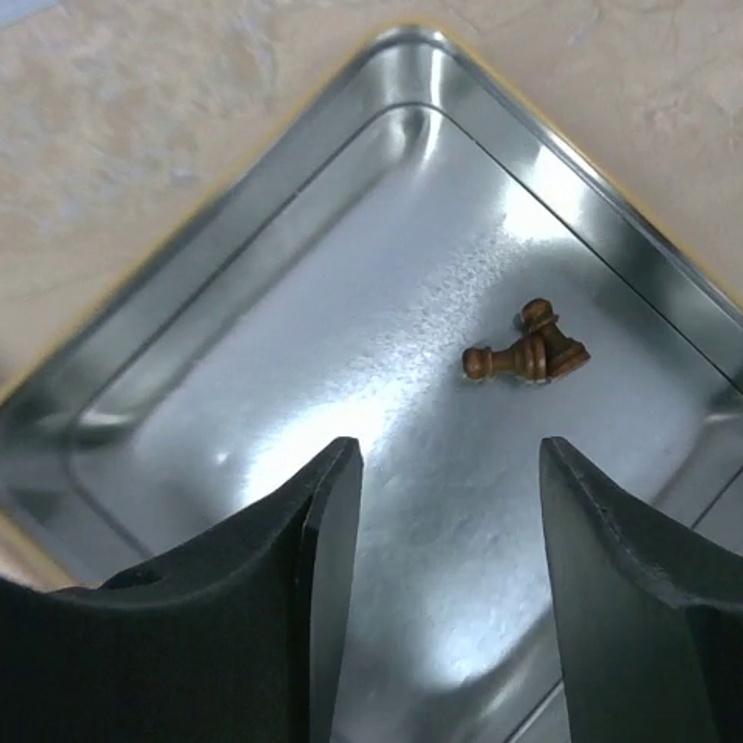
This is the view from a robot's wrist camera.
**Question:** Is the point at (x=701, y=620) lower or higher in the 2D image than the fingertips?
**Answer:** The point at (x=701, y=620) is lower in the 2D image.

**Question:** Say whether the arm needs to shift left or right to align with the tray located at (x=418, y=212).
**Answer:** I'm going with left.

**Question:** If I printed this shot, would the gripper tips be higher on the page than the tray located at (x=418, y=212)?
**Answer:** No.

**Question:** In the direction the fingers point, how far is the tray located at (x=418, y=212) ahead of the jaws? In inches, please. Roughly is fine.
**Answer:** It's 5 inches.

